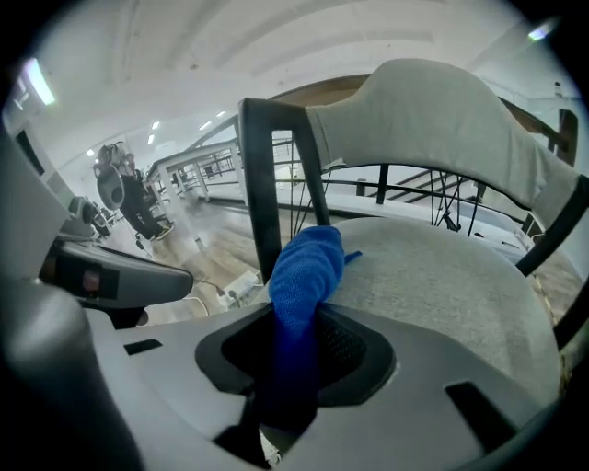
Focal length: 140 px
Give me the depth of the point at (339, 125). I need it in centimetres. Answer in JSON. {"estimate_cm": 20}
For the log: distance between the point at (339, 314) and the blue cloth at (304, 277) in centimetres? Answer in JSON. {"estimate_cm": 4}
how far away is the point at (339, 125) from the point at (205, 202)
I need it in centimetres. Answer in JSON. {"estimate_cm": 250}
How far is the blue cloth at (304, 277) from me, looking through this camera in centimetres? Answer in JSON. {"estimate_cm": 10}
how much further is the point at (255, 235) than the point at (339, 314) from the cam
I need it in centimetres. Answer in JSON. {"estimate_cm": 8}
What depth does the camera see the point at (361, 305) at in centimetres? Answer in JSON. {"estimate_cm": 11}
